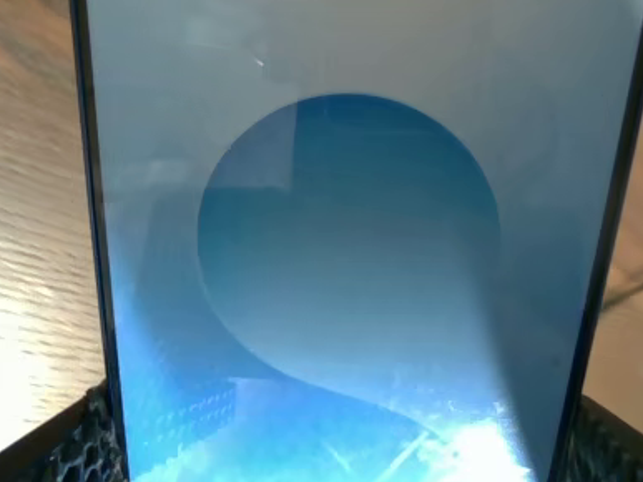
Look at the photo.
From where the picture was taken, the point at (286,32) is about 6.9 centimetres away.
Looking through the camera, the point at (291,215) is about 7.7 centimetres away.
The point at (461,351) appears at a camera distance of 8.2 centimetres.
